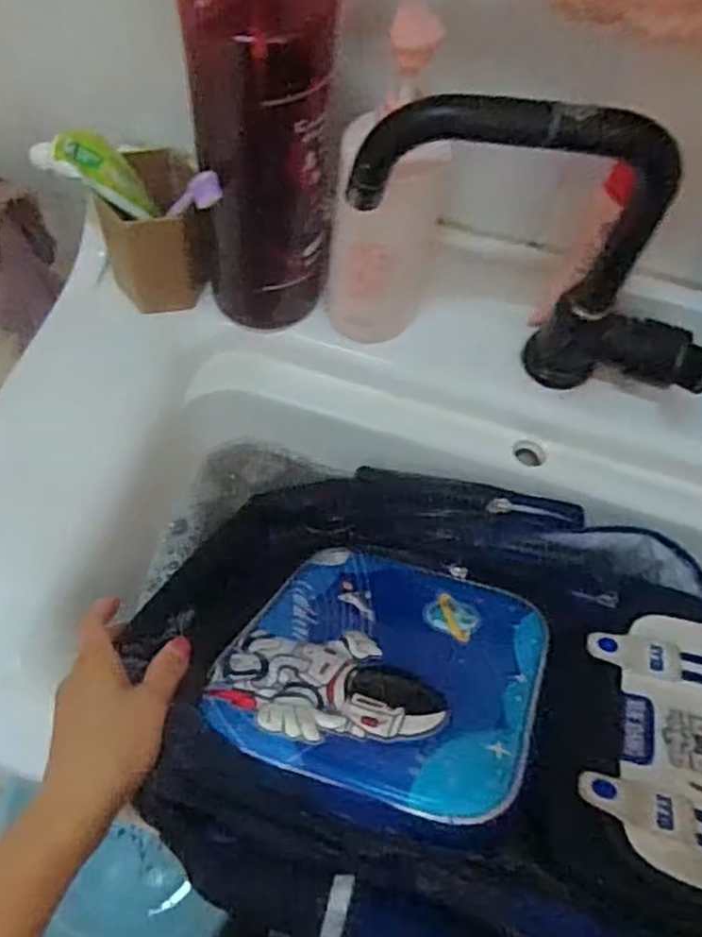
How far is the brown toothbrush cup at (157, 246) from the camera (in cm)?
57.2
